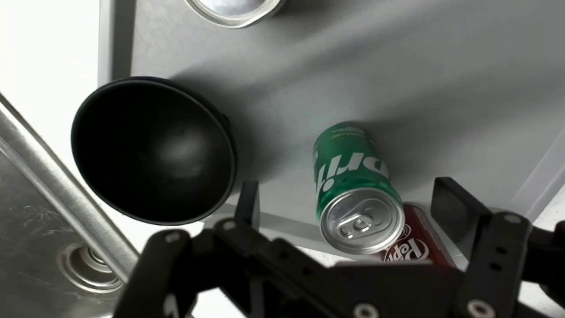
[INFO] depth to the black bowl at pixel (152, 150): 28.3 cm
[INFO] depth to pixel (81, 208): 34.2 cm
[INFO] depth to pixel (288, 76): 27.1 cm
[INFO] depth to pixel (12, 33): 26.4 cm
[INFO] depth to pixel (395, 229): 21.0 cm
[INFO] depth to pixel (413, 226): 28.9 cm
